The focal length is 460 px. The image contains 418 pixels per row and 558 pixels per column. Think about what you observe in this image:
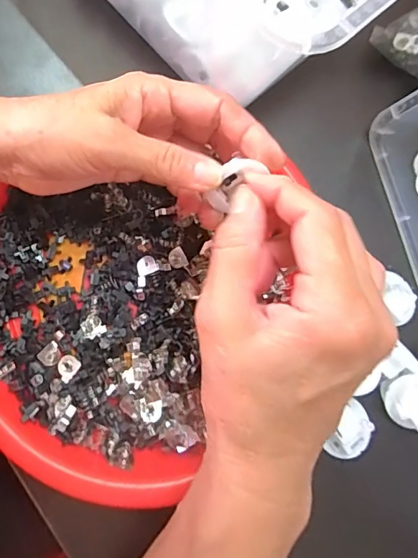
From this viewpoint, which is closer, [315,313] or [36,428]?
[315,313]

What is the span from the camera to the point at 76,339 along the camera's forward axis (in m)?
0.283

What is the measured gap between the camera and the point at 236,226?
211mm

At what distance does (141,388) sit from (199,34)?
215 mm

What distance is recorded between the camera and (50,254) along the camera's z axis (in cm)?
28.5

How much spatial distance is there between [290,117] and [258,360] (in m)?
0.203

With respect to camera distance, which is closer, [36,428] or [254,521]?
[254,521]

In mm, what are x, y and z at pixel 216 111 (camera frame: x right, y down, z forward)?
(4, -87, 227)

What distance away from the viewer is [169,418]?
287 millimetres

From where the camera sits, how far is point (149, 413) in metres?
0.286

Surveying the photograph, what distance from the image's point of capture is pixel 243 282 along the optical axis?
0.686ft

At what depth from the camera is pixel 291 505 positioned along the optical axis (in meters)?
0.224

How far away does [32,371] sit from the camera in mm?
274

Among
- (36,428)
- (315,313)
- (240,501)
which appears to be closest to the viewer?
(315,313)

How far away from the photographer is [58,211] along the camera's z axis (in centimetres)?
28.1

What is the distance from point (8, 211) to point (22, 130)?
82mm

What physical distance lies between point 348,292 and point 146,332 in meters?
0.137

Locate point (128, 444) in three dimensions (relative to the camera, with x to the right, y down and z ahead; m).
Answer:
(-0.048, 0.083, 0.280)

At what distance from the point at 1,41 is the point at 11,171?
5.80 inches

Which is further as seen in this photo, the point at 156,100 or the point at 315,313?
the point at 156,100

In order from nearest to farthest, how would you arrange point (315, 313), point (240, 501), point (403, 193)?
point (315, 313) < point (240, 501) < point (403, 193)

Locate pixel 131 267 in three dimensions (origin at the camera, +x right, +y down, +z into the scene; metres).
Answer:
(-0.051, -0.010, 0.292)

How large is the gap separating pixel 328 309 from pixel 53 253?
0.172 metres
